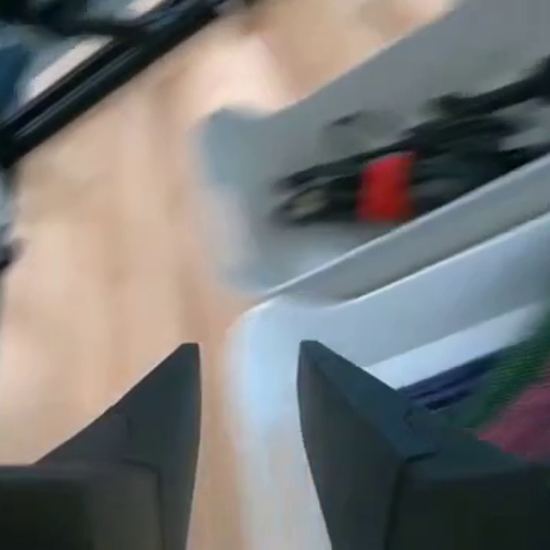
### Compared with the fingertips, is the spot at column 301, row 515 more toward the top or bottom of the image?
bottom

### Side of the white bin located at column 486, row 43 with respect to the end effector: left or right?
right

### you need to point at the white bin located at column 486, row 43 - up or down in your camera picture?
up

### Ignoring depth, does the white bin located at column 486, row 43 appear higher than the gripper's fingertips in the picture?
yes

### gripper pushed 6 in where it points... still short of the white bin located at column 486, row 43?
yes

